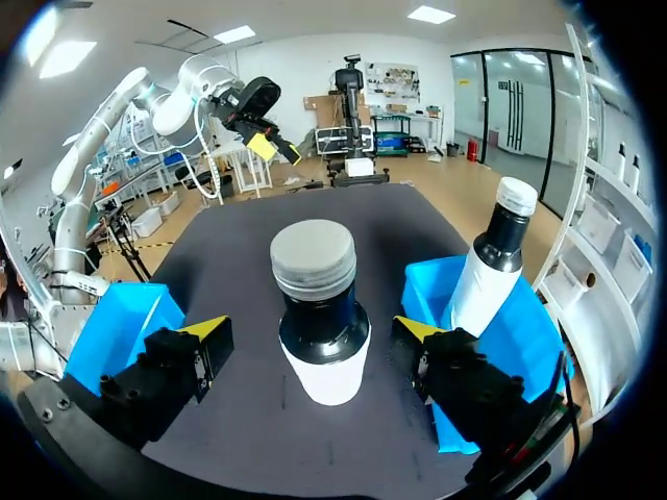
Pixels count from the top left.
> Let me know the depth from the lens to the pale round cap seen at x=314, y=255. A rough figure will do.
9 centimeters.
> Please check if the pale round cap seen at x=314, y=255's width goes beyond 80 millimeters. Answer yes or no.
no
